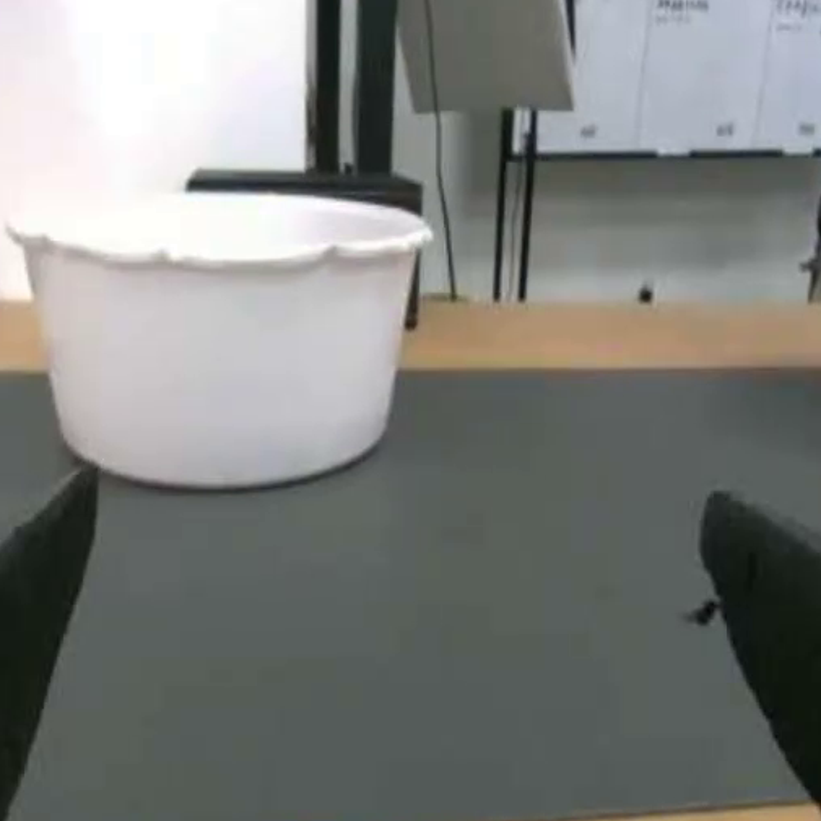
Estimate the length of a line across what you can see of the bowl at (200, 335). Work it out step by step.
Actual span ≈ 18.5 cm
Endpoints: (43, 335), (402, 335)
Apparent span = 402 - 43 = 359 px
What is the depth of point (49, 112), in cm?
75.1
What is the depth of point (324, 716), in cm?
25.3
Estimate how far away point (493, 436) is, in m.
0.467
